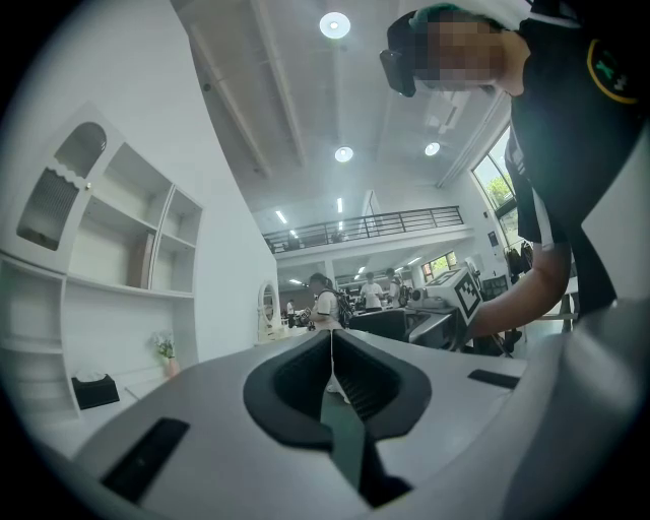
Work out which of pixel (234, 284) and pixel (296, 155) is closer to the camera.
The nearer one is pixel (234, 284).
Does pixel (243, 332) or pixel (387, 158) sit farther from the camera?
It would be pixel (387, 158).
How far away from the viewer does pixel (334, 117) sit (meters)?
Its depth is about 4.08m.
Distance of pixel (387, 158) relative to pixel (296, 155) (meters)?
Roughly 3.64m in a straight line.
How far does pixel (418, 225) lie from the point of view of this shot (meters)?
Approximately 5.38m.
